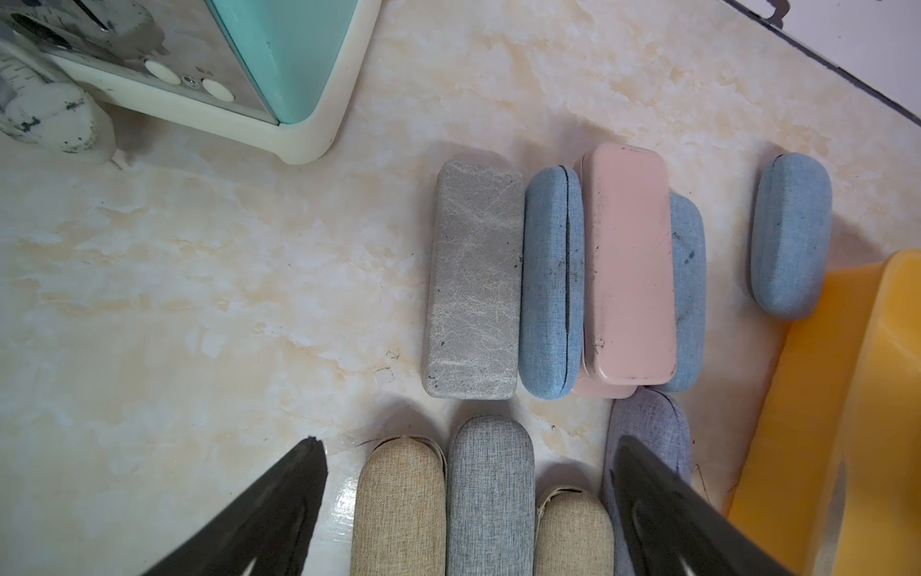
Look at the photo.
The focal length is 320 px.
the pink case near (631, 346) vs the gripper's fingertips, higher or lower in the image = higher
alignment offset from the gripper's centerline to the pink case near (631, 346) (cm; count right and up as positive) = [11.3, -4.7]
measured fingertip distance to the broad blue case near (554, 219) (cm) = 16.3
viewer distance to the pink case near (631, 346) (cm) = 21.5
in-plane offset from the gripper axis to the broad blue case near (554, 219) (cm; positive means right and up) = [6.2, 2.4]
